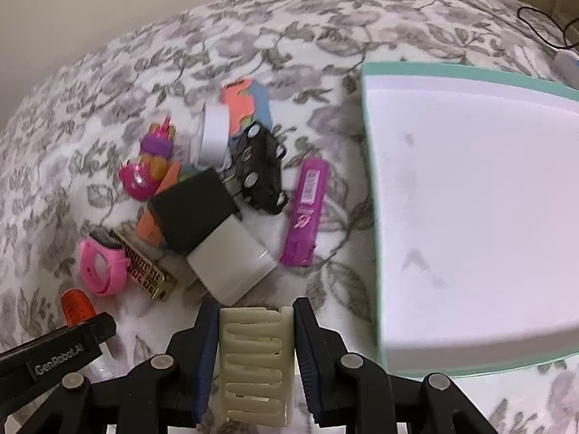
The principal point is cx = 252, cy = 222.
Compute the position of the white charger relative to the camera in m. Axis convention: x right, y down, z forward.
(-0.013, 0.021, 0.174)
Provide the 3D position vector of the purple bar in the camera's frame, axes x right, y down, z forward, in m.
(0.034, -0.011, 0.190)
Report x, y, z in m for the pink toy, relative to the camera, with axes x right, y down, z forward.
(-0.091, -0.039, 0.222)
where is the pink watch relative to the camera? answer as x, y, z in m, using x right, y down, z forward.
(-0.136, 0.034, 0.238)
